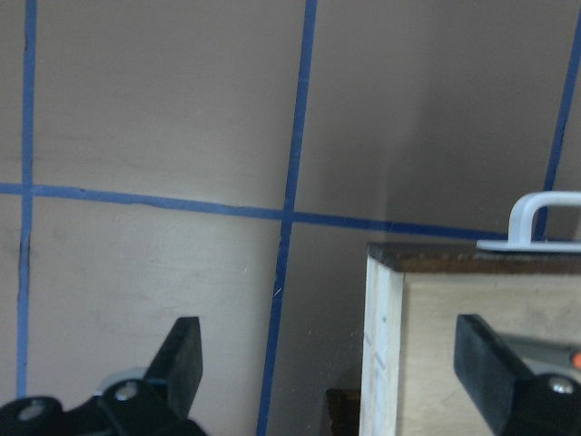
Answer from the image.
What's the camera depth reading for the spot at pixel [210, 318] (inches)? No need to be exact.

around 16 inches

quick check: the spot at pixel [402, 377] or the spot at pixel [452, 58] closer to cam?

the spot at pixel [402, 377]

How far off is the spot at pixel [55, 179] from whoever took this picture (inches)? No need to be exact.

around 15 inches

